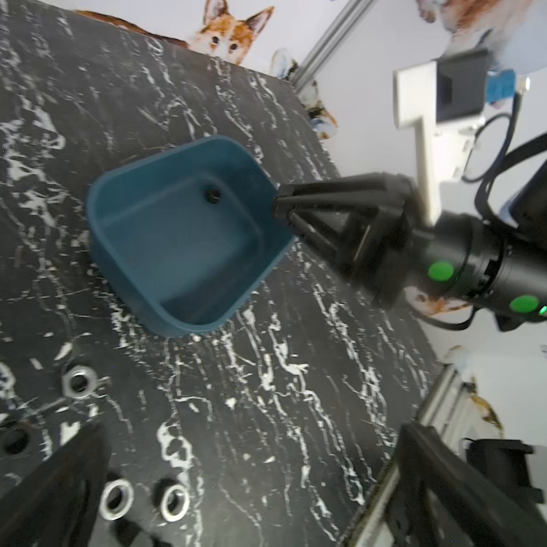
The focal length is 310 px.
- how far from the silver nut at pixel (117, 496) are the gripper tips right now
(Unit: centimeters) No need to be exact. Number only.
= 21
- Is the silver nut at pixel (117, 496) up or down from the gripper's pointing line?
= down
